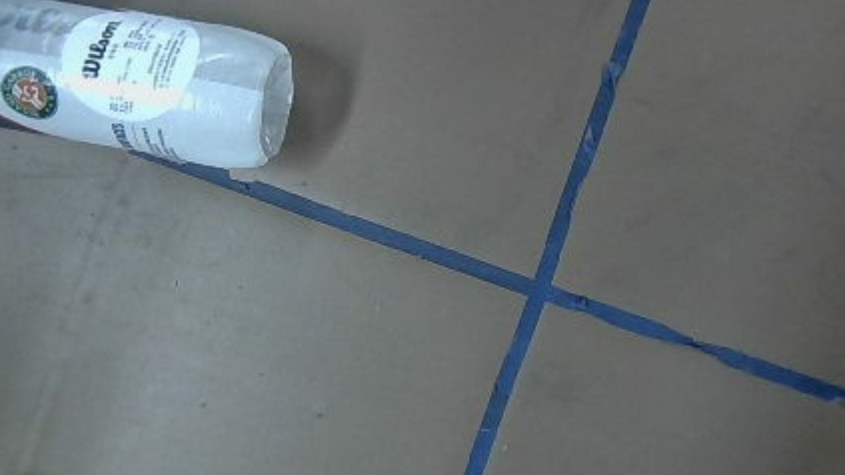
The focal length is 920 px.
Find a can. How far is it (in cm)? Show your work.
Location: (82, 90)
Edges: (46, 134), (66, 2)
Apparent size = sqrt((66 - 46)^2 + (134 - 2)^2) = 134 px
Real size: about 6.9 cm
Depth = focal length * real size / apparent size = 920 * 6.9 / 134 = 47.4 cm
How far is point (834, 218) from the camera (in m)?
0.514
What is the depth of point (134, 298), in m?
0.534
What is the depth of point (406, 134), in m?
0.528
